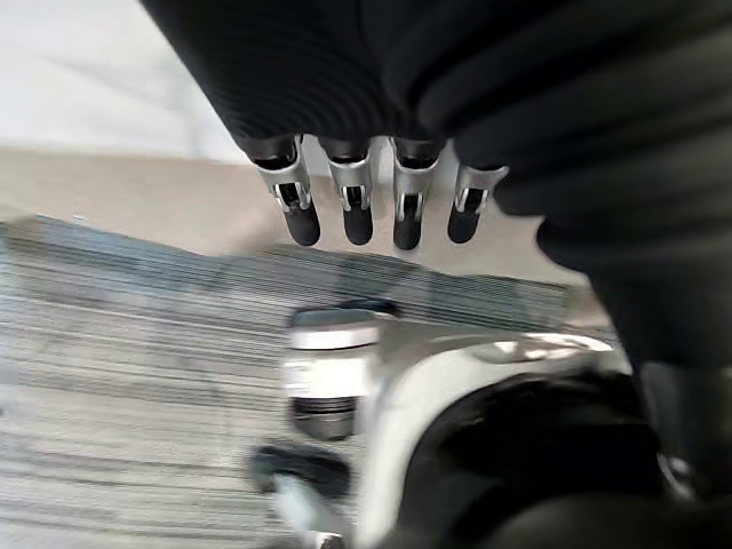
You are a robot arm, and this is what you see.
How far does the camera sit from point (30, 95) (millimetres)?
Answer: 156 mm
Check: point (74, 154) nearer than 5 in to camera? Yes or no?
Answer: no
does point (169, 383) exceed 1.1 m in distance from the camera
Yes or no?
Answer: no
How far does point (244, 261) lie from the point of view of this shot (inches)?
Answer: 22.6 in
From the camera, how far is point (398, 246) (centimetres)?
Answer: 19.2 cm
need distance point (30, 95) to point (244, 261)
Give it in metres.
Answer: 0.423 m
